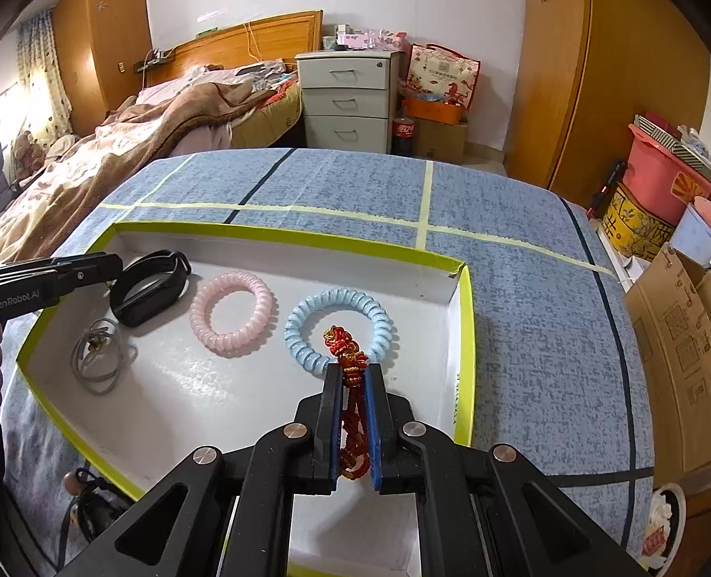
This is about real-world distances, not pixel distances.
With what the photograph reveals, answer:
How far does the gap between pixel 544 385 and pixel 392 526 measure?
0.106m

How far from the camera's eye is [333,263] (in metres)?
0.164

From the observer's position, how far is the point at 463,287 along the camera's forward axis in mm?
139

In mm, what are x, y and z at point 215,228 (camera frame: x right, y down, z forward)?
(-89, -39, 169)

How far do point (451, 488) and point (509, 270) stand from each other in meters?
0.170

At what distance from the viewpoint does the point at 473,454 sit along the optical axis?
0.219 feet

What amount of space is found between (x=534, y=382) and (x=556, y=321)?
2.00 inches

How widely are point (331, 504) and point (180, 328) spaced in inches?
5.08

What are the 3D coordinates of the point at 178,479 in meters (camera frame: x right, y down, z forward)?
(-0.041, 0.044, 0.048)

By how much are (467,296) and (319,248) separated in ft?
0.272

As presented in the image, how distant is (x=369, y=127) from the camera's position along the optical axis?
1150 millimetres

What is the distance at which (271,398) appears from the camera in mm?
127

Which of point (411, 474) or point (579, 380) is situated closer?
point (411, 474)

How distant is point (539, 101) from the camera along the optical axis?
77.8cm

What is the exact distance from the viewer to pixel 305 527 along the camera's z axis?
3.50 inches

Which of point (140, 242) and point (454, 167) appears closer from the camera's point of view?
point (140, 242)

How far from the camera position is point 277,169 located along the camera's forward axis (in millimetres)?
277

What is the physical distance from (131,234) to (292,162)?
0.583 ft

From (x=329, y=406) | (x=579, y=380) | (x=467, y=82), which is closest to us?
(x=329, y=406)

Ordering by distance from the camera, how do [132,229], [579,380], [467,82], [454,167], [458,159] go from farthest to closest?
[458,159], [467,82], [454,167], [132,229], [579,380]

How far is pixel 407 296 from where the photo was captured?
0.166 metres

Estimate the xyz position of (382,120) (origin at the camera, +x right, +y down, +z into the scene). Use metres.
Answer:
(0.117, -0.727, 1.108)

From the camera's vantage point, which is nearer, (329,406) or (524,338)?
(329,406)
